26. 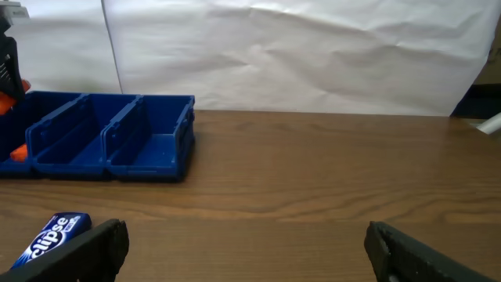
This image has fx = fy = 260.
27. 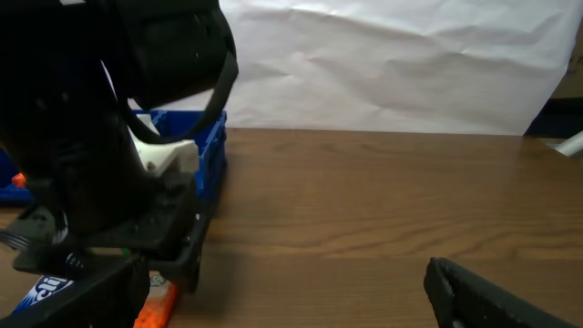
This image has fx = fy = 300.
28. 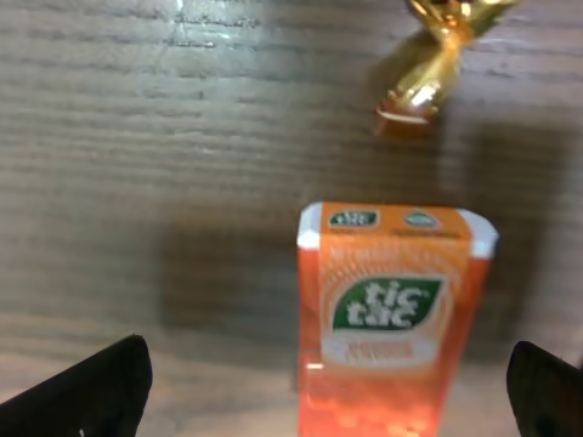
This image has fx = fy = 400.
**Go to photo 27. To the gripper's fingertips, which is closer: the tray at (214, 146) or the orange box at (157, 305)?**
the orange box

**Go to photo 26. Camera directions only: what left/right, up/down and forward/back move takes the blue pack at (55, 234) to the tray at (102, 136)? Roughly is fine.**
right: 0 cm; up: 10 cm; forward: 8 cm

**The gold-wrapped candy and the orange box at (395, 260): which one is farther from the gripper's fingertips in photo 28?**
the gold-wrapped candy

